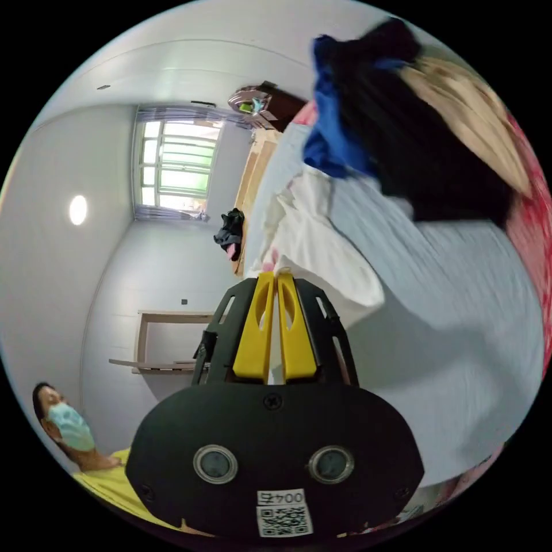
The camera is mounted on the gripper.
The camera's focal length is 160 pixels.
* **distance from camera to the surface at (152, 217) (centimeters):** 519
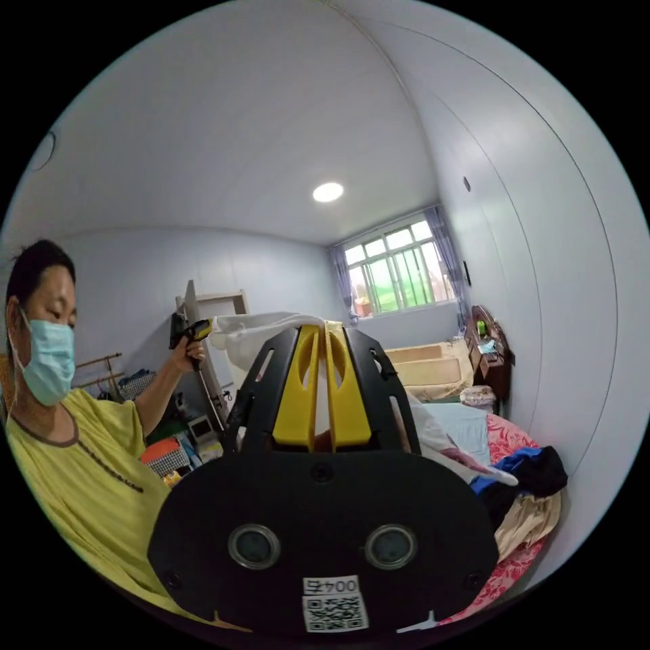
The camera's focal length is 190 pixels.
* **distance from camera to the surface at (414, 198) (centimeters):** 402
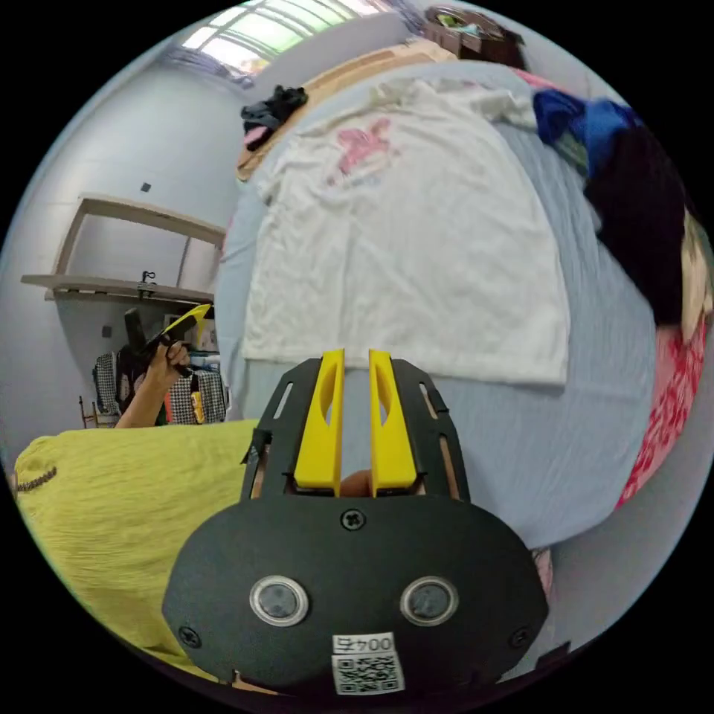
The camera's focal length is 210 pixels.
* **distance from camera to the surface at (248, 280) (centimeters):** 75
